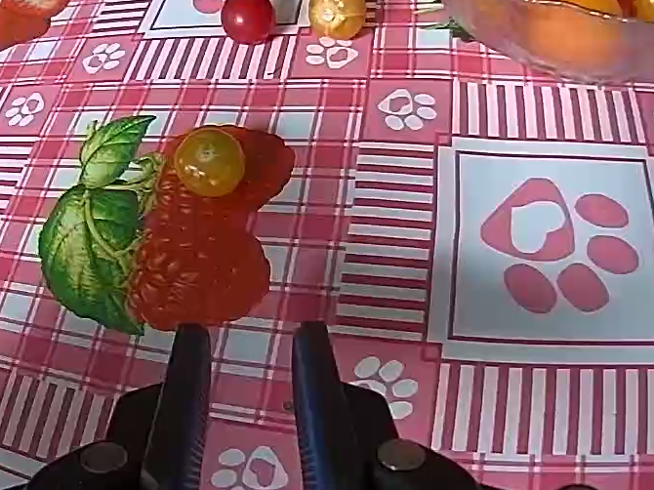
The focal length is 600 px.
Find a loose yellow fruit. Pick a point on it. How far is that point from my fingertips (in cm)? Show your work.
Where the fingertips would meet: pixel (250, 357), depth ≈ 12.9 cm
Loose yellow fruit: pixel (210, 161), depth ≈ 18.3 cm
Forward = object depth − fingertip depth = 18.3 − 12.9 = 5.4 cm
Right of the fingertips ≈ -1.2 cm
Down from the fingertips ≈ -4.6 cm
Straight-line distance = √(forward² + right² + down²) = √(5.4² + (-1.2)² + (-4.6)²) = 7.2 cm
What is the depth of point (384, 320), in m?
0.158
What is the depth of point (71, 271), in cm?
19.1
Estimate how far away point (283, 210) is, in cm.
18.5
